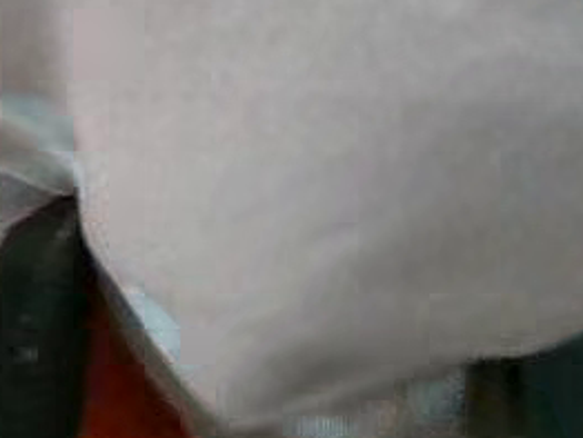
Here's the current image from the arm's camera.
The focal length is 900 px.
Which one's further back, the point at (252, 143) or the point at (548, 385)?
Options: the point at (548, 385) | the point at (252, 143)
the point at (548, 385)
